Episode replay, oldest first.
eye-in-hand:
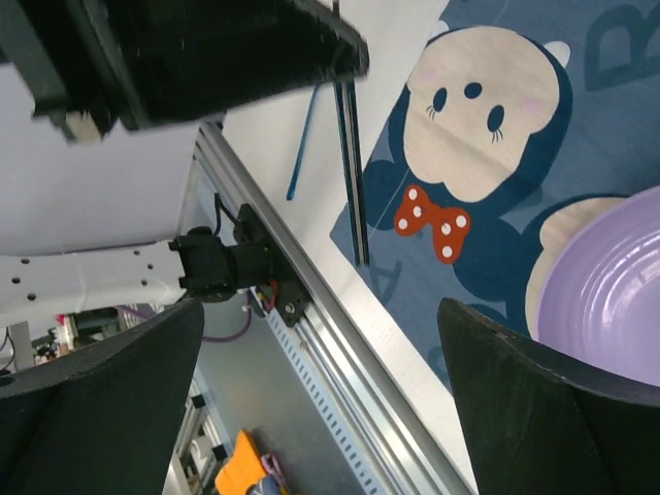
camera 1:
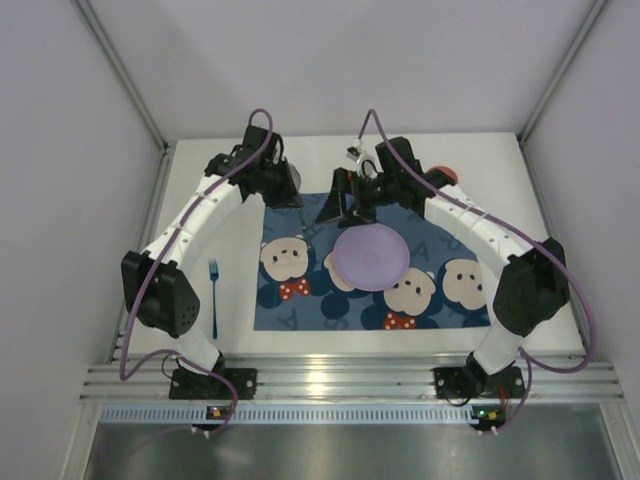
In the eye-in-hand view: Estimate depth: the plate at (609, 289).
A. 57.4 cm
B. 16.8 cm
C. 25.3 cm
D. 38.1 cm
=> C.
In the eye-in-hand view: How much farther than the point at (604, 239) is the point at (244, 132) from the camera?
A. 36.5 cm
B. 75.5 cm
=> A.
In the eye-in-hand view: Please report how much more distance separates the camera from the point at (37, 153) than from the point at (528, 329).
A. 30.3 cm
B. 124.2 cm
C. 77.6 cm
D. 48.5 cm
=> A.
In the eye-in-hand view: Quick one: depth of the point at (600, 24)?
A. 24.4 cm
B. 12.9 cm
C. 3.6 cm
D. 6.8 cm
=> A.
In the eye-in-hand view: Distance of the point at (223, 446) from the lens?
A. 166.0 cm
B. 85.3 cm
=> B.
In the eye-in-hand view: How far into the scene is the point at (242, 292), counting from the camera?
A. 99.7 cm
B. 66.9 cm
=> B.
